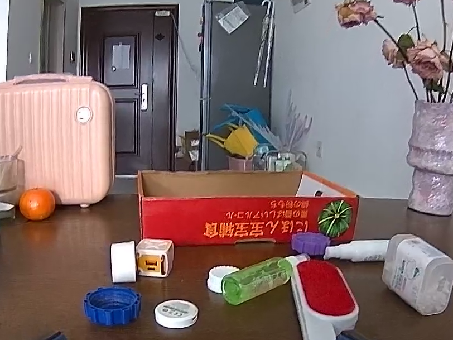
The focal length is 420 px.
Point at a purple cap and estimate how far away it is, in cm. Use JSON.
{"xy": [308, 242], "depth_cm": 54.6}
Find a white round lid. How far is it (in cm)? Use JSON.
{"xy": [177, 313], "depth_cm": 38.4}
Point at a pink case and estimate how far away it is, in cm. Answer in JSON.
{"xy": [37, 139], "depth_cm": 71.2}
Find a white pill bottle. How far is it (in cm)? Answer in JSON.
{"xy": [419, 273], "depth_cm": 38.7}
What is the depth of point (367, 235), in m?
0.654
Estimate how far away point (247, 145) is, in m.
2.850
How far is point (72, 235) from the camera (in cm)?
61.7
